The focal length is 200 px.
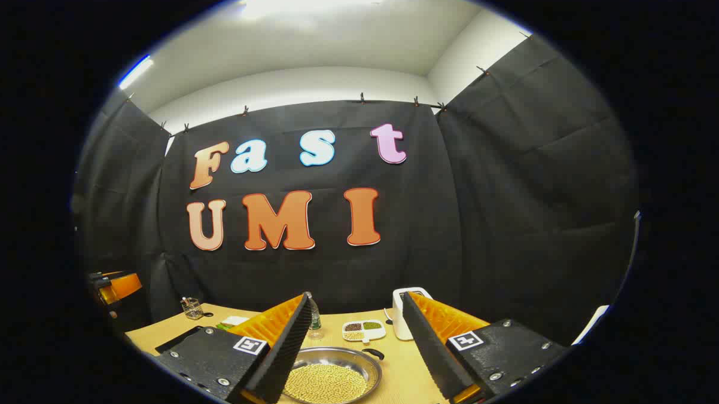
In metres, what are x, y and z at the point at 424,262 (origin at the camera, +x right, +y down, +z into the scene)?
(0.357, 0.364, 0.949)

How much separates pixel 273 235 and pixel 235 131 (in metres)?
0.734

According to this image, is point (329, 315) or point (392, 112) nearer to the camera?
point (329, 315)

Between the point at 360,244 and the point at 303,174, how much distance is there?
511 millimetres

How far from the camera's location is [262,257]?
0.873 metres

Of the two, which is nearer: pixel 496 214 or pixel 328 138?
pixel 496 214

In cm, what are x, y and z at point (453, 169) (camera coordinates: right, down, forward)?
(60.2, -24.2, 111.0)

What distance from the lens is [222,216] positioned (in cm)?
81.0

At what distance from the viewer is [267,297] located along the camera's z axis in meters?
0.843

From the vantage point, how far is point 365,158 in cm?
106.5

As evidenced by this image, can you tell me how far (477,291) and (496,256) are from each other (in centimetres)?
26.3

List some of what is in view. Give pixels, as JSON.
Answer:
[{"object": "wooden table", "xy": [397, 380]}, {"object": "white boxy appliance", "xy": [401, 321]}, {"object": "bottle", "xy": [314, 321]}, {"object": "shallow metal pot", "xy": [352, 358]}]

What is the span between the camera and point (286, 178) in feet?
3.226

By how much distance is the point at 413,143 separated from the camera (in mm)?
1126

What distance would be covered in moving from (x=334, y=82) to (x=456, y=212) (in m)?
1.621

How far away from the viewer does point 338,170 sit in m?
1.020

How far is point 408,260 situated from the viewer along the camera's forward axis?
3.175 ft
